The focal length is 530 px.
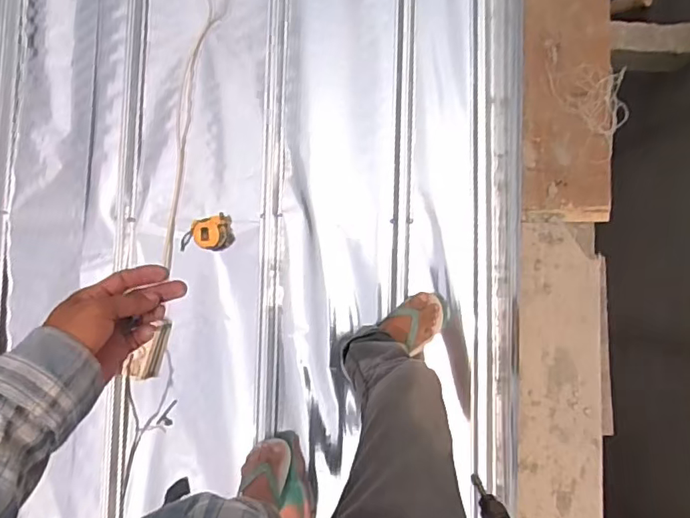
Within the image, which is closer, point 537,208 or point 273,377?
point 537,208

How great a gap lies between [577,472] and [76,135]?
58.75 inches

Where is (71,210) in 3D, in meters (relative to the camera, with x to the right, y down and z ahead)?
(-0.748, -0.133, 1.441)

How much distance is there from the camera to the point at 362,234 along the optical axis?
4.159 feet

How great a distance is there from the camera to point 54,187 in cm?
147.9

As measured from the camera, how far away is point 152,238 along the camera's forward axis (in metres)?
1.39

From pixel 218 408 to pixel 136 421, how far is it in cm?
22.1

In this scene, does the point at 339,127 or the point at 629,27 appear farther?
the point at 629,27

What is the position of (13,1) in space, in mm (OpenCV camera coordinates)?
(-977, -759, 1549)

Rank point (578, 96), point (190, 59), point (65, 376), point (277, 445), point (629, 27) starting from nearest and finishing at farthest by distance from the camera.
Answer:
point (65, 376)
point (578, 96)
point (277, 445)
point (190, 59)
point (629, 27)

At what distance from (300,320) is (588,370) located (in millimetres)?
660

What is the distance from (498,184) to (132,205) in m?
0.94

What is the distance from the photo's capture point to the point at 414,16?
1284mm

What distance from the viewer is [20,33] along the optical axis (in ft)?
4.98

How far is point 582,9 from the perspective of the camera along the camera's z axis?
43.84 inches

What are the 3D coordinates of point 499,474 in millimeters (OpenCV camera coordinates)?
(335, 467, 1139)

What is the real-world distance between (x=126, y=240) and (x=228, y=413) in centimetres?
53.1

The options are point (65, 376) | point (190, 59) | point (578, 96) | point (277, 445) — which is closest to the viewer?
point (65, 376)

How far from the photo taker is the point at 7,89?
151.9cm

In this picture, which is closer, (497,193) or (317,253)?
(497,193)

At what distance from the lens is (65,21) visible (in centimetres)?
150.7

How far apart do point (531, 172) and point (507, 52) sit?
28.5cm

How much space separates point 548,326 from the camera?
108.8 centimetres
